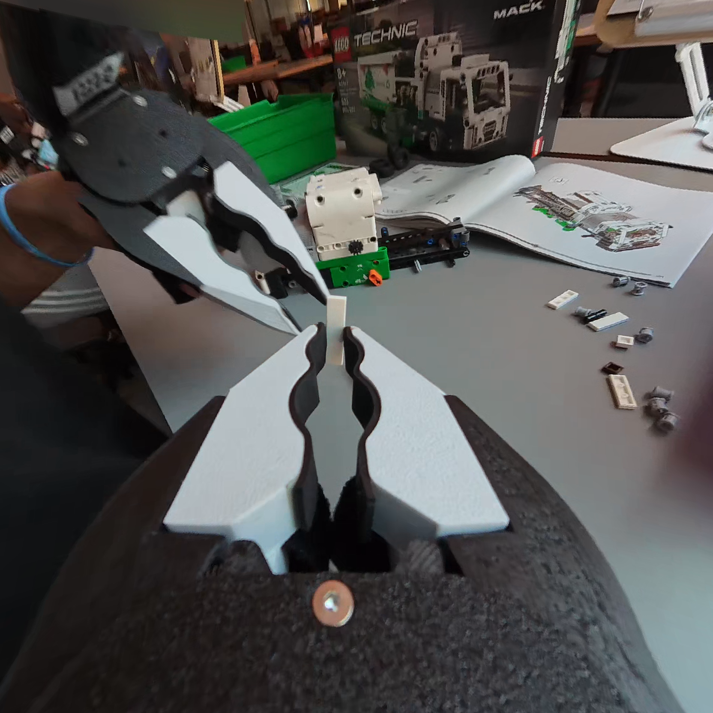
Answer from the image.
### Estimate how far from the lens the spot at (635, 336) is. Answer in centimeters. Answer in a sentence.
The spot at (635, 336) lies at roughly 24.1 cm from the camera.

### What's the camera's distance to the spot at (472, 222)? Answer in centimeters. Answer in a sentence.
The spot at (472, 222) sits 36.5 cm from the camera.

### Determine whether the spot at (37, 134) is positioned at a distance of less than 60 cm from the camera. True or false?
false

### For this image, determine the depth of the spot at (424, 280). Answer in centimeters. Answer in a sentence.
The camera sees the spot at (424, 280) at a depth of 33.1 cm.

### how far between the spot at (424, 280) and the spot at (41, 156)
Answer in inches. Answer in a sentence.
A string stretched from the spot at (424, 280) to the spot at (41, 156) would measure 48.0 in.

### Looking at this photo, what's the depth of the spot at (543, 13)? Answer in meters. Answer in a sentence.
The camera is separated from the spot at (543, 13) by 0.395 m.

